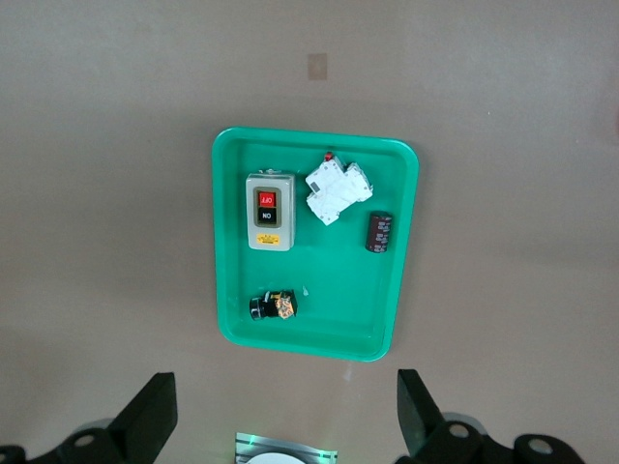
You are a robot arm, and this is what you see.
### How far is the point at (371, 410) to the point at (37, 303)? I need it in metres.
0.611

### How far is the point at (457, 369) to the point at (95, 134)? I need it in metres.
0.643

### How far is the point at (176, 325) to the point at (531, 315)? I need it in metres.
0.553

### How far is the point at (563, 404) from where the picture was taken? I need it in metres.
0.586

### Depth of the point at (457, 369) from the viewer? I need it in metres.
0.587

### Say the depth of the point at (176, 325). I need it in metres.
0.627

### Which sits further from the lens, the point at (371, 410) or the point at (95, 134)?
point at (371, 410)

### Give me the range from the camera to the point at (531, 315). I need it in metres.
0.537

